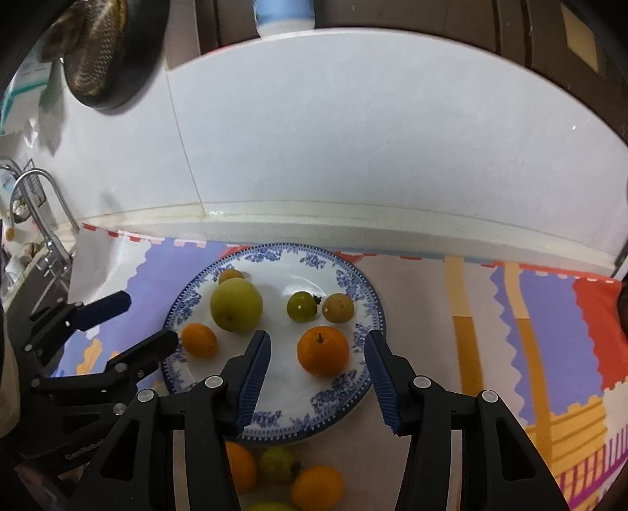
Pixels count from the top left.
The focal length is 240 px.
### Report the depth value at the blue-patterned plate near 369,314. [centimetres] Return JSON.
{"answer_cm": 21.3}

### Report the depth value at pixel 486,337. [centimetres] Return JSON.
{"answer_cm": 19.1}

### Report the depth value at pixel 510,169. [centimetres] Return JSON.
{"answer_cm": 17.6}

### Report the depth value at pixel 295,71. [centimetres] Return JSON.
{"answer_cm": 16.1}

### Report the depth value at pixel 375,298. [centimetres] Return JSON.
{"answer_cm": 22.3}

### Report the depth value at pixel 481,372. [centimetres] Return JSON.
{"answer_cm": 16.8}

